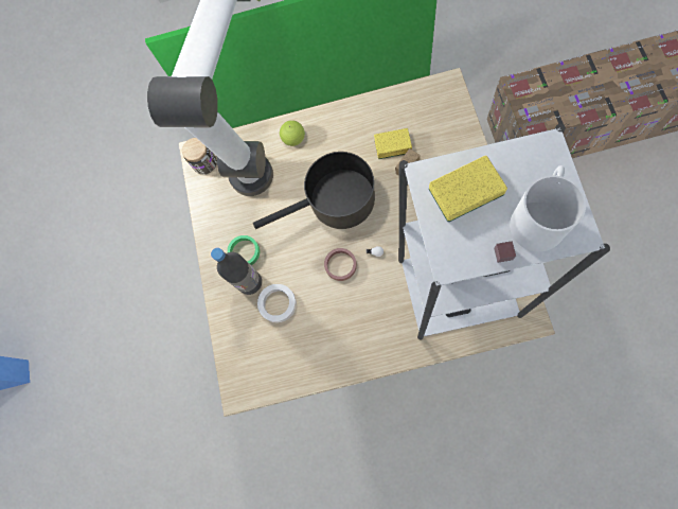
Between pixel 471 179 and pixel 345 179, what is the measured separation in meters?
0.777

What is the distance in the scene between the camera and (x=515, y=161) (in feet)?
3.060

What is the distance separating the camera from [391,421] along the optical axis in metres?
2.241

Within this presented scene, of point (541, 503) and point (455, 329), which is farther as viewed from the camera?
point (541, 503)

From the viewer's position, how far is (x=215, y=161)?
1.694 meters

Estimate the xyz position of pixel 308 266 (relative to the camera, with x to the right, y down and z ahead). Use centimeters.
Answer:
(-8.9, 3.6, 158.5)

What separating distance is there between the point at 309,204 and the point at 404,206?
45.6 centimetres

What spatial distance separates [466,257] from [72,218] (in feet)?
7.664

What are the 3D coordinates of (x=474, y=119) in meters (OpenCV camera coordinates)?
(0.415, -0.415, 1.662)

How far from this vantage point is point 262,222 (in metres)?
1.488

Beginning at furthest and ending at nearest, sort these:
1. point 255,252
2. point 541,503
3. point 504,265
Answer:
1. point 541,503
2. point 255,252
3. point 504,265

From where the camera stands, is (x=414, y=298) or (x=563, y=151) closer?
(x=563, y=151)

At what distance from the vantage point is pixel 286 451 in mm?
2252

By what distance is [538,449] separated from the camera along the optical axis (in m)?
2.155

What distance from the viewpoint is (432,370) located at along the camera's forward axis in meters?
2.281

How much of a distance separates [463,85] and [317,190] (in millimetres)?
569

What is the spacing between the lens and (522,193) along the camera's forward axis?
3.003 feet
